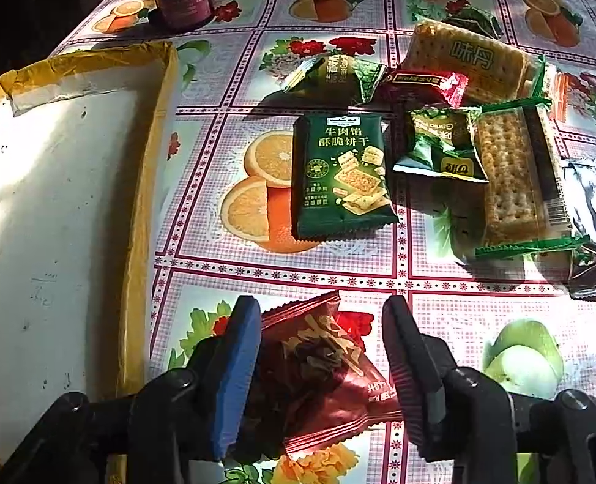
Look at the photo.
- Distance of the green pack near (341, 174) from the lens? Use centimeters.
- Roughly 20.6 centimeters
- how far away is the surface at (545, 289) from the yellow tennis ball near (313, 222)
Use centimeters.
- Not in the image
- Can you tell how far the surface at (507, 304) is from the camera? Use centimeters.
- Roughly 16.9 centimeters
